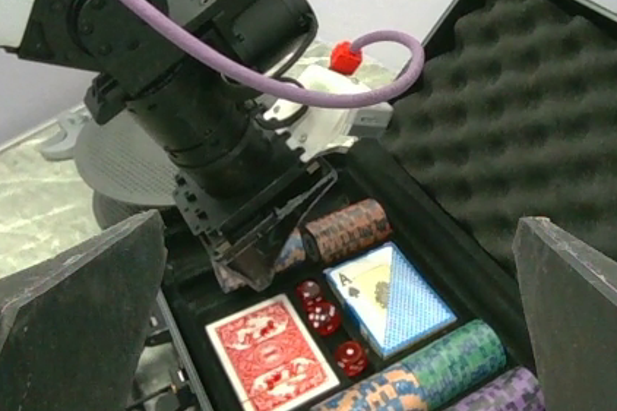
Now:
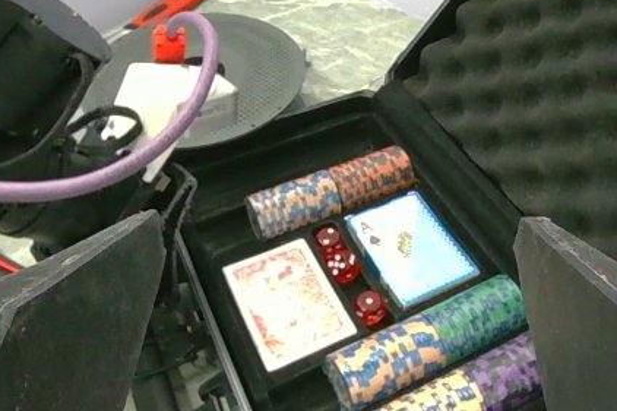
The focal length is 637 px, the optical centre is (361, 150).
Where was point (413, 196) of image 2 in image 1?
[389, 247]
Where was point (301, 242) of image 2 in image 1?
[282, 297]
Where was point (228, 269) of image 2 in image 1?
[211, 327]
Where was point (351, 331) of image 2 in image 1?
[333, 382]
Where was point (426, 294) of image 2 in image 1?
[405, 342]
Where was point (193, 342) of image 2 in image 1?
[179, 402]
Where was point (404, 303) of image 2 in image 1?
[384, 352]
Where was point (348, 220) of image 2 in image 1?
[327, 273]
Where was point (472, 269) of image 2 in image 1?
[449, 316]
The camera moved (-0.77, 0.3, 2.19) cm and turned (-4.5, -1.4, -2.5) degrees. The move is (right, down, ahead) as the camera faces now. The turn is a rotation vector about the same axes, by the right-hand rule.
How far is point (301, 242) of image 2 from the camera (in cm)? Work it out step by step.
Same point in image 1: (282, 297)
Lens distortion: small
Corrected for the turn = (282, 297) rotated by (4.5, 1.4, 2.5) degrees = (294, 242)
Disparity in x = 294 − 301 = -7 px, too small to triangulate
Depth ≈ 47.9 cm
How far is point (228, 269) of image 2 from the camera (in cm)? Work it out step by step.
Same point in image 1: (211, 327)
Lens distortion: small
Corrected for the turn = (211, 327) rotated by (4.5, 1.4, 2.5) degrees = (224, 267)
Disparity in x = 224 − 228 = -4 px, too small to triangulate
Depth ≈ 45.8 cm
